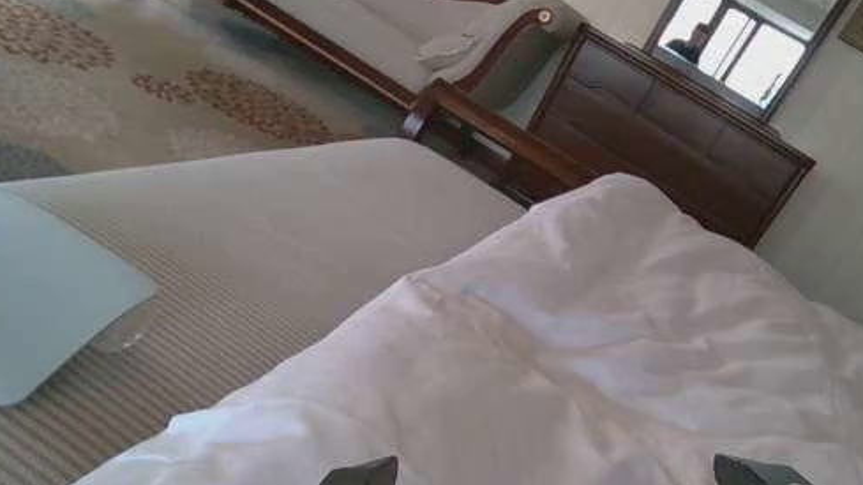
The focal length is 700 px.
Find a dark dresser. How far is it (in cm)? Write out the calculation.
Pixel: (620, 111)
Edges: (555, 79), (782, 205)
Apparent size = sqrt((782 - 555)^2 + (205 - 79)^2) = 260 px
Actual size ≈ 112.5 cm
Distance = focal length * actual size / apparent size = 700 * 112.5 / 260 = 302.9 cm
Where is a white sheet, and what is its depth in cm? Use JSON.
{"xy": [558, 376], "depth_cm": 62.4}
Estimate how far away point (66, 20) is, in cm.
240.3
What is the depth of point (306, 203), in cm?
104.7
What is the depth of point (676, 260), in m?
1.164
